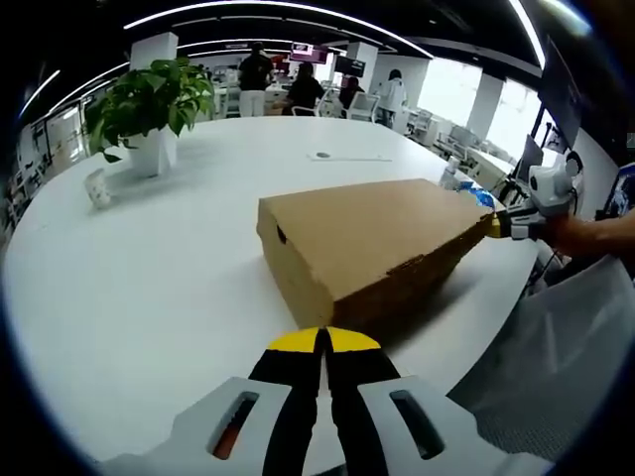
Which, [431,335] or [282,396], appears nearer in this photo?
[282,396]

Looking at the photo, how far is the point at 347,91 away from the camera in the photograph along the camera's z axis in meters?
2.767

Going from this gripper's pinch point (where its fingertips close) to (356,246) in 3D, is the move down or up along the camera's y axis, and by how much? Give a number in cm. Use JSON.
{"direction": "up", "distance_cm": 4.3}

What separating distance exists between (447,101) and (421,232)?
5.595 meters

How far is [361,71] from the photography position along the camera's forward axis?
302.8cm

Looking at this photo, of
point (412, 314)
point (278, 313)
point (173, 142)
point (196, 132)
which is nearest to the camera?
point (278, 313)

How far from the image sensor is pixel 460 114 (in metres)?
3.562

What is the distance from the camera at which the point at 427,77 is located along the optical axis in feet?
12.359

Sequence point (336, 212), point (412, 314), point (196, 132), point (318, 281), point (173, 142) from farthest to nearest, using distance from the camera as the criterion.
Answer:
point (196, 132), point (173, 142), point (412, 314), point (336, 212), point (318, 281)

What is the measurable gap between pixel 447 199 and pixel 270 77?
2.951 metres

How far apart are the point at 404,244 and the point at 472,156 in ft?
8.194

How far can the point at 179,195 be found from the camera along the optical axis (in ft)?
1.131

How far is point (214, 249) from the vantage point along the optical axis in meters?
0.268

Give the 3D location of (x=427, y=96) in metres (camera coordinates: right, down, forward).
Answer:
(2.600, -3.572, 4.010)

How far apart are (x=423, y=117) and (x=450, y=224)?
471.3 cm

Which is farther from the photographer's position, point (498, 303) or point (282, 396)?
point (498, 303)

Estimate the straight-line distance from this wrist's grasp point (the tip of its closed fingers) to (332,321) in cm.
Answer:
1.3

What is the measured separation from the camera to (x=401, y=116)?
3.499m

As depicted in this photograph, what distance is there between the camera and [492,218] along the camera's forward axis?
9.87 inches

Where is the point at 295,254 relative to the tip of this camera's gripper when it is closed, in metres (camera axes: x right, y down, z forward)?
(-0.021, -0.037, 0.036)

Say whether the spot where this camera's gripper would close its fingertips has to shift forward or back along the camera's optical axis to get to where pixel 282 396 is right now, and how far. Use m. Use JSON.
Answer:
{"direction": "back", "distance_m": 0.071}

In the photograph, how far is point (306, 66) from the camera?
2.131m

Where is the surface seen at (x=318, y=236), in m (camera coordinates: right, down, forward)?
(-0.005, 0.000, 0.167)

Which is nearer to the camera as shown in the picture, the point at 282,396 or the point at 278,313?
the point at 282,396

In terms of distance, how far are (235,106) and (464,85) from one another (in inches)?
194.71

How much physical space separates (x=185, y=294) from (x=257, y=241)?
130mm

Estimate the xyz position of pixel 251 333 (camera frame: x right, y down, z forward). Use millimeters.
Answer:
(-78, 103, 196)
